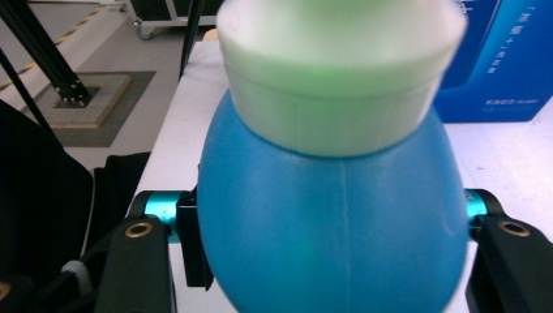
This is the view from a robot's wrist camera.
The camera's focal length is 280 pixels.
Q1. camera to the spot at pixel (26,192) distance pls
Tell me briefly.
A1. Approximately 25.9 cm.

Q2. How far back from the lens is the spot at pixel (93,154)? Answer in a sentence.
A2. It's roughly 123.3 cm from the lens.

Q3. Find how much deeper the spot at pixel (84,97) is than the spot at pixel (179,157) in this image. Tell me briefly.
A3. 117.1 cm.

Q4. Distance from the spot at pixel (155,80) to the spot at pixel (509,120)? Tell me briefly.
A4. Around 164.9 cm.

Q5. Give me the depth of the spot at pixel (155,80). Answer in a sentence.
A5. Its depth is about 159.7 cm.

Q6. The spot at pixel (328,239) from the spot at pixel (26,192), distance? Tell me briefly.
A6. Approximately 31.3 cm.

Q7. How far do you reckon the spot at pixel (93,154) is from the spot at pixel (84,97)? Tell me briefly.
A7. Best guess: 41.3 cm.

